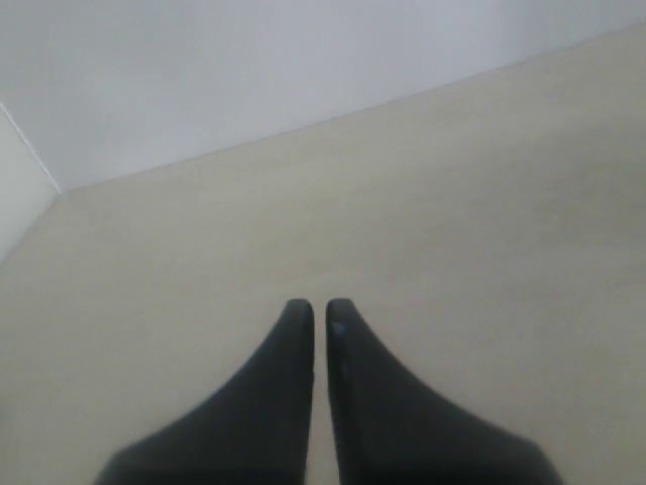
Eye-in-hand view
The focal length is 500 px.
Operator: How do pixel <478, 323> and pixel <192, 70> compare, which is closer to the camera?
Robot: pixel <478, 323>
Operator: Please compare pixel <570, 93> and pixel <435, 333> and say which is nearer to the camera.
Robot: pixel <435, 333>
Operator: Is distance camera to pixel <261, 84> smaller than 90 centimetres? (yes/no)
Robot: Yes
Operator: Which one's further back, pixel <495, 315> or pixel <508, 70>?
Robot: pixel <508, 70>
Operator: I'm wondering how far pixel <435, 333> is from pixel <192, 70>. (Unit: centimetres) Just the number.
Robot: 45.2
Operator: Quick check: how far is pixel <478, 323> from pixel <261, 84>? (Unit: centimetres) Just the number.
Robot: 42.1
